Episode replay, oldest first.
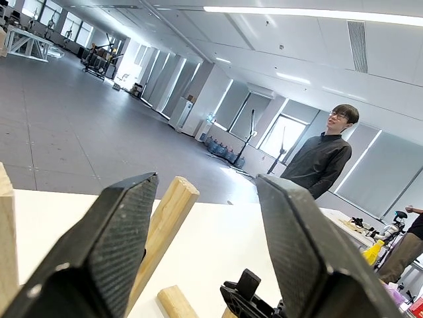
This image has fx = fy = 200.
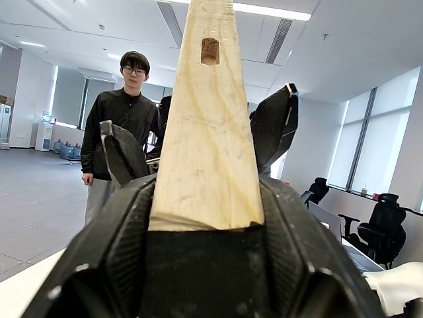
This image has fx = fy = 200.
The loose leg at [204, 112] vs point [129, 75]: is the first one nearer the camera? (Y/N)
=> Y.
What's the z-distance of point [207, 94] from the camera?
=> About 0.092 m.
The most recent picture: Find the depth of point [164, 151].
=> About 0.080 m.
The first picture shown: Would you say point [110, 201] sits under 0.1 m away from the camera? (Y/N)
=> Y.
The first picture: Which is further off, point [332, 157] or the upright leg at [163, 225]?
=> Point [332, 157].
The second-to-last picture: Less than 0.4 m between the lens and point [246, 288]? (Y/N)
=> Y.
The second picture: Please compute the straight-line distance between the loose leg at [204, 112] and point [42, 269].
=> About 0.670 m.
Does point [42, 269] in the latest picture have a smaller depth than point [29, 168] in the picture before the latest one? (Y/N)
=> Y.
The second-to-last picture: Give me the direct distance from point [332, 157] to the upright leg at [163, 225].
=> About 1.542 m.
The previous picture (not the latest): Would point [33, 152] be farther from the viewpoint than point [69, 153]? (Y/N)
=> N.
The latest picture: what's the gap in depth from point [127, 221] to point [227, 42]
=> About 0.048 m.
